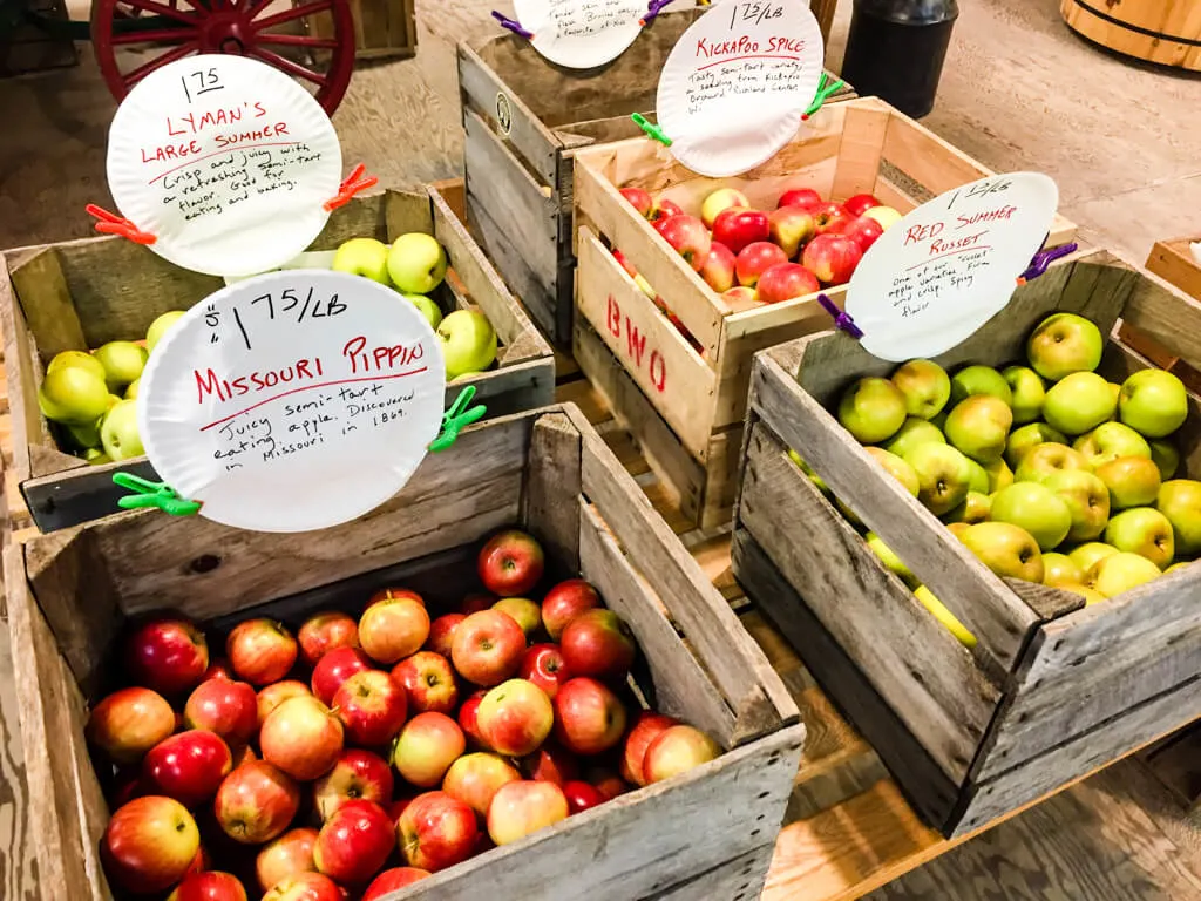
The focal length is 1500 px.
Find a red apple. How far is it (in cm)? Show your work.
Location: (188, 766)
Edges: (143, 779), (231, 754)
Apparent span = √((231 - 143)² + (779 - 754)²) = 91 px
True span ≈ 6.8 cm
Distance = focal length × true span / apparent span = 1500 × 6.8 / 91 = 112.1 cm
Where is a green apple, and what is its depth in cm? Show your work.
Location: (1035, 512)
Edges: (997, 492), (1070, 530)
Apparent span = √((1070 - 997)² + (530 - 492)²) = 82 px
True span ≈ 7.0 cm
Distance = focal length × true span / apparent span = 1500 × 7.0 / 82 = 128.0 cm
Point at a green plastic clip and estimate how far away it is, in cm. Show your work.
Location: (153, 496)
Edges: (113, 481), (199, 510)
Apparent span = √((199 - 113)² + (510 - 481)²) = 91 px
True span ≈ 6.8 cm
Distance = focal length × true span / apparent span = 1500 × 6.8 / 91 = 112.1 cm
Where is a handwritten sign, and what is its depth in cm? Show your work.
Location: (292, 399)
Edges: (143, 438), (443, 363)
Apparent span = √((443 - 143)² + (438 - 363)²) = 309 px
True span ≈ 22.9 cm
Distance = focal length × true span / apparent span = 1500 × 22.9 / 309 = 111.2 cm
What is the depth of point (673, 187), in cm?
172.1
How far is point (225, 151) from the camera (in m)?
1.310
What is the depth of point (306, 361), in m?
1.102
